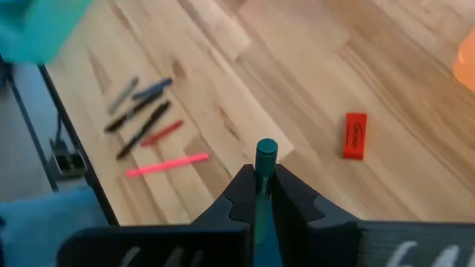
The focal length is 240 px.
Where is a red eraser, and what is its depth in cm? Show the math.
Position in the image: (353, 151)
Edges: (353, 158), (356, 113)
Size in the image = √((356 − 353)² + (158 − 113)²) = 45 px
True size ≈ 4.7 cm
Distance = focal length × true size ÷ size in the image = 240 × 4.7 ÷ 45 = 25.1 cm
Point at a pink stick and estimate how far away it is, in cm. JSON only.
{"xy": [182, 162], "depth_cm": 35.4}
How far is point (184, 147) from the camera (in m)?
0.354
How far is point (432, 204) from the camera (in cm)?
22.9
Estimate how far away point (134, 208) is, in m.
0.391
